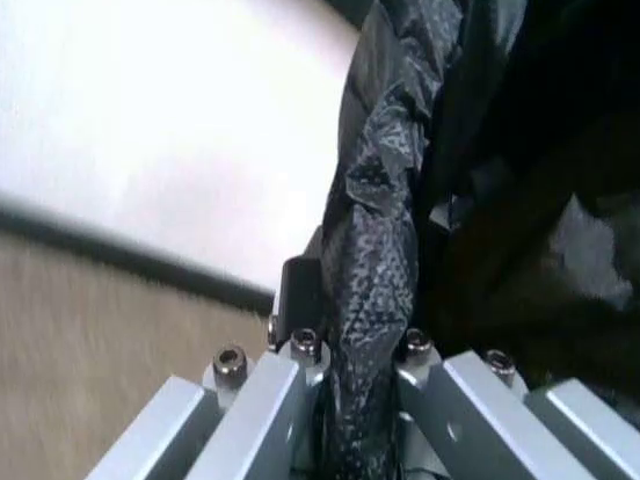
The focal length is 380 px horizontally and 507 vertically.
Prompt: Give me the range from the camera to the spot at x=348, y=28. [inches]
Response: 15.7 in

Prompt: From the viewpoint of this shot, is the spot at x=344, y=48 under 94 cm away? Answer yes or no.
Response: yes

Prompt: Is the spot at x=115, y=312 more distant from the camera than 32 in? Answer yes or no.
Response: no

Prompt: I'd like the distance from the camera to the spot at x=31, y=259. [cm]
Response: 48.1 cm

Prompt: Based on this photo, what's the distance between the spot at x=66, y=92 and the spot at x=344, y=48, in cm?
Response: 28.9 cm

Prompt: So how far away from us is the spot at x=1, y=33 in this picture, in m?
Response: 0.324 m

